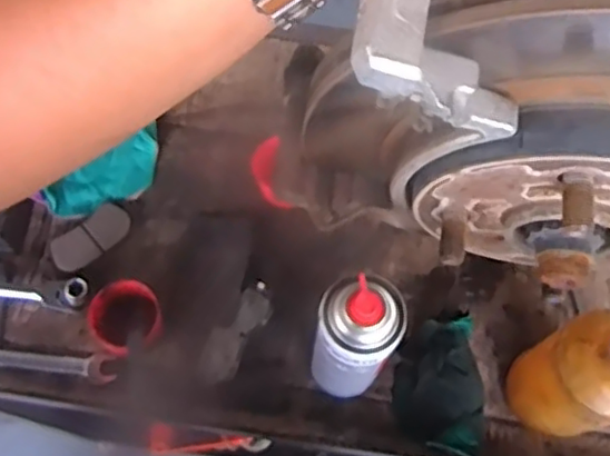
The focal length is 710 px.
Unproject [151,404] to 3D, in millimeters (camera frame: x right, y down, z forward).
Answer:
(-146, 167, 692)

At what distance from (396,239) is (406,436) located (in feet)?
0.657

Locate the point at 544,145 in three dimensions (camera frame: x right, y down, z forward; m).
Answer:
(0.093, -0.033, 0.278)

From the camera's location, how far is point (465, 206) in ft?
1.097

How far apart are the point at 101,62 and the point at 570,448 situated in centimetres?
61.8

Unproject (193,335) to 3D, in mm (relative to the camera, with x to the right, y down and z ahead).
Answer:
(-111, 105, 712)

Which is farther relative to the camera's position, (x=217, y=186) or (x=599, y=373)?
(x=217, y=186)

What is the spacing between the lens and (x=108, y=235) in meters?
0.750

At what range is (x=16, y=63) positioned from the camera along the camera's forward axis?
0.780 feet

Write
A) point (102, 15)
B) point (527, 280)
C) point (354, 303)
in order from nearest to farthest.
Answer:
point (102, 15), point (354, 303), point (527, 280)

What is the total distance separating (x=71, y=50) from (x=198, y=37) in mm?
43

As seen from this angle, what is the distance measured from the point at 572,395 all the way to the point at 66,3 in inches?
19.34

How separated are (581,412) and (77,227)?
51.3 cm

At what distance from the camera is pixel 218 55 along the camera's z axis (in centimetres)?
26.0

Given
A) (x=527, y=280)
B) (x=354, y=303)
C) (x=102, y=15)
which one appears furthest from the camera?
(x=527, y=280)

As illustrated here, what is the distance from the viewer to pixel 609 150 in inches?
10.66

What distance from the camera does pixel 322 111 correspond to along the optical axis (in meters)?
0.321

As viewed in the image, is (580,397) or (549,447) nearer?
(580,397)

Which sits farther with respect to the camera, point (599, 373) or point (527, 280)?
point (527, 280)

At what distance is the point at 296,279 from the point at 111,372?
205mm

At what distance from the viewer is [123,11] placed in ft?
0.757

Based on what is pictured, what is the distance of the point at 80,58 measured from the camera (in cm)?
23.8

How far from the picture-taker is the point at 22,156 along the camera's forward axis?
0.866ft
